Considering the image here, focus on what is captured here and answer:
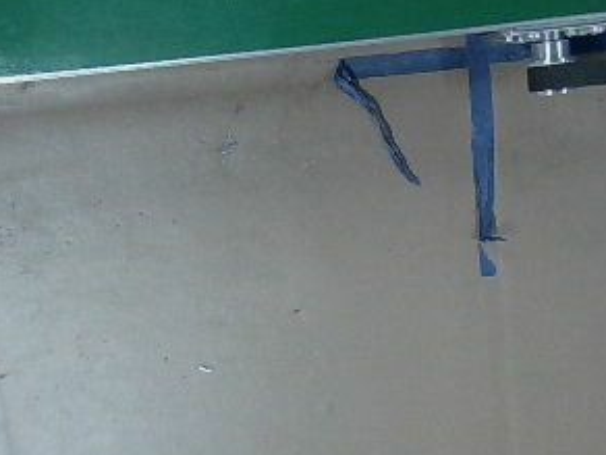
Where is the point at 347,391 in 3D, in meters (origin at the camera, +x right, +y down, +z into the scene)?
(0.022, 0.080, 0.465)

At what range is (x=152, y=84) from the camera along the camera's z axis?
1.477 feet

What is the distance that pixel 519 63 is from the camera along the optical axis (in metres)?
0.44

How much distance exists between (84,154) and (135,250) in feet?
0.17

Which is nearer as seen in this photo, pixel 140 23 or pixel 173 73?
pixel 140 23

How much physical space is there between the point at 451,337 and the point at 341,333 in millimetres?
53

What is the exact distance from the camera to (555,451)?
46.3 centimetres

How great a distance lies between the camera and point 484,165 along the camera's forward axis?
44.7 cm

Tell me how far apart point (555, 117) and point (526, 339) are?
4.14 inches

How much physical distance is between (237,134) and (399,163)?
7.6 cm

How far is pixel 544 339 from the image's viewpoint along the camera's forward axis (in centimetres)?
45.7

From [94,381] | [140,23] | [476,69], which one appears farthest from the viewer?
[94,381]

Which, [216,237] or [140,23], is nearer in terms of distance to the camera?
[140,23]

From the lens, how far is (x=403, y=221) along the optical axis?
45.3 centimetres

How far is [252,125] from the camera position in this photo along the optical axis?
1.478 feet

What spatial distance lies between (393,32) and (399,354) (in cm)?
16.4

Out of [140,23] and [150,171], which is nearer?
[140,23]

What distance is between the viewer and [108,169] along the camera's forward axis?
17.97 inches

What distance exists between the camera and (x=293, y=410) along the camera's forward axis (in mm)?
467

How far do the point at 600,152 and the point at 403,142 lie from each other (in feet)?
0.30

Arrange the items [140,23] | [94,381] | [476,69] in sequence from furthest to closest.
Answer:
1. [94,381]
2. [476,69]
3. [140,23]

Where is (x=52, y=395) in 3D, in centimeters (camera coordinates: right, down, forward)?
(-12.2, 8.2, 47.2)

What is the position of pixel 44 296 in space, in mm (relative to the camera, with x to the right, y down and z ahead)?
(-124, 33, 466)
